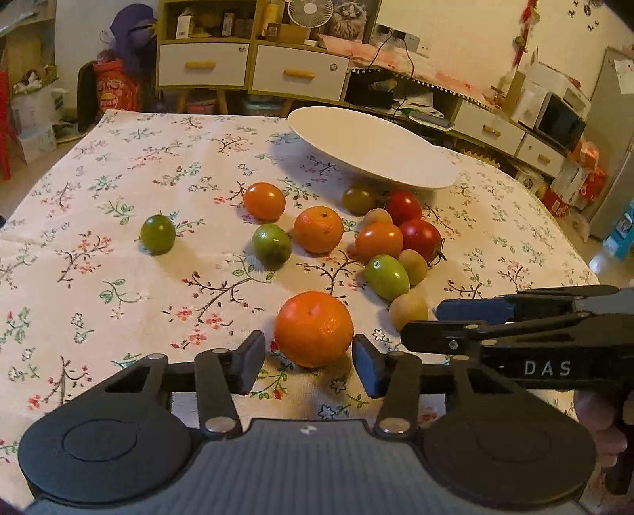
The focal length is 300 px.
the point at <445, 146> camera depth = 118.6 cm
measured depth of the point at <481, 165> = 47.0 cm
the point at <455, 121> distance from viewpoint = 110.3 cm
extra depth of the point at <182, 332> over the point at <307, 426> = 9.8 cm
